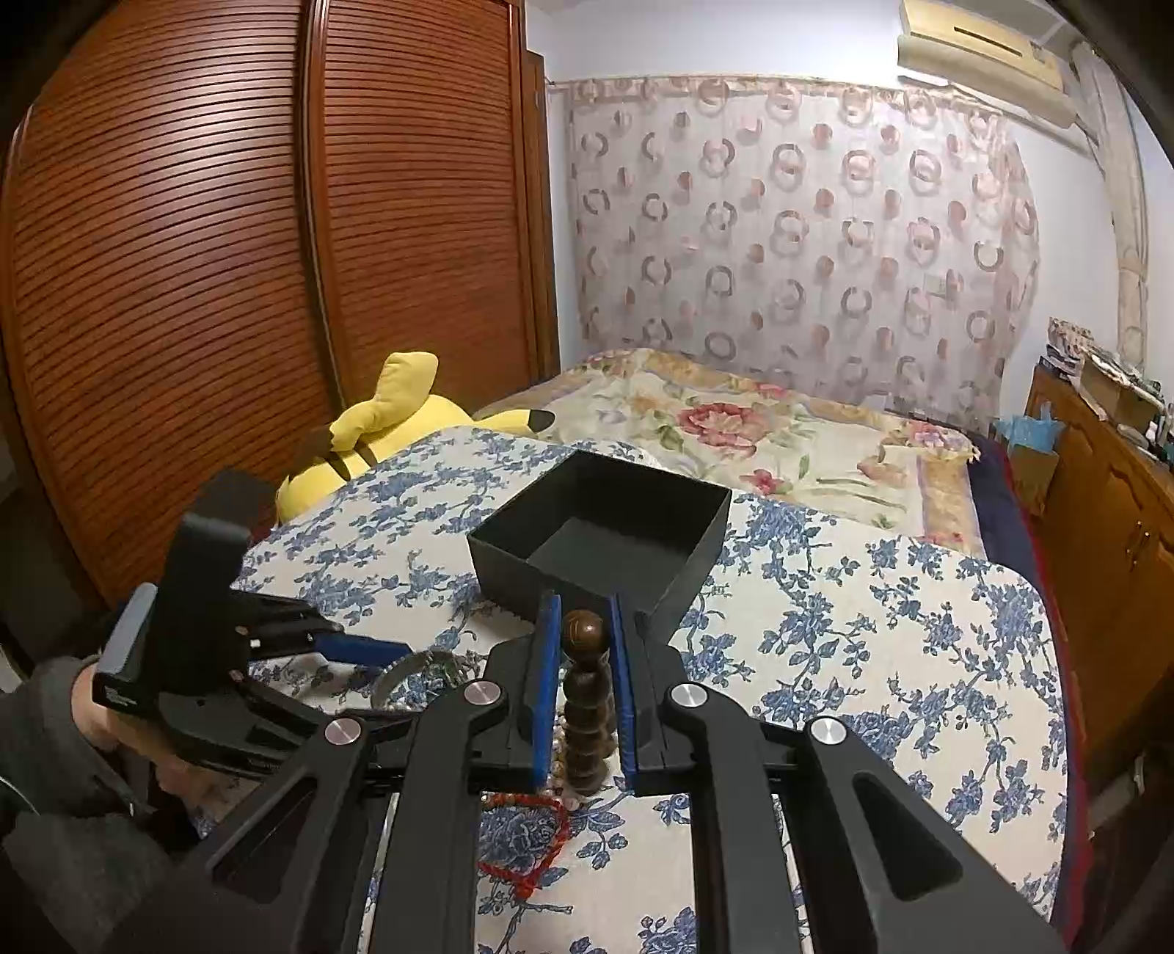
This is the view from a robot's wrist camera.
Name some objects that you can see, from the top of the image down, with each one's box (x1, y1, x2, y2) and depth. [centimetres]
patterned curtain: [568, 77, 1039, 427]; 149.1 cm
floral blanket: [478, 349, 985, 556]; 94.1 cm
yellow plush toy: [276, 352, 554, 523]; 73.2 cm
black open box: [468, 451, 732, 642]; 36.4 cm

